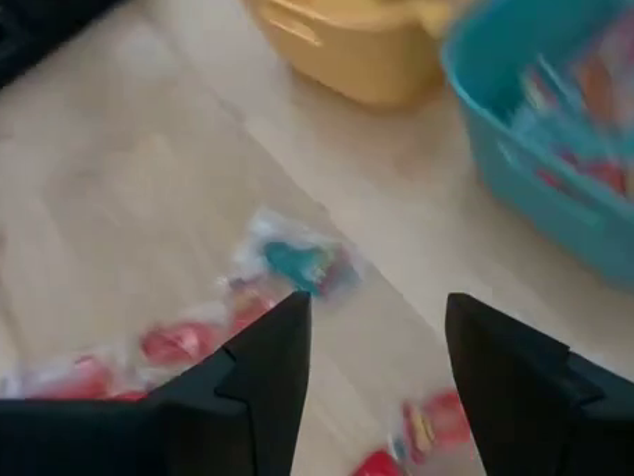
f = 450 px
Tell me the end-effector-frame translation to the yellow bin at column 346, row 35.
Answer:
0.2in to the left / 2.6in up / 5.4in forward
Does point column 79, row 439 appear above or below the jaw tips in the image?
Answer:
below
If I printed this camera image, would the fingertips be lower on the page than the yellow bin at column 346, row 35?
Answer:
yes
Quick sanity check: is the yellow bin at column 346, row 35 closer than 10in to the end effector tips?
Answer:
yes
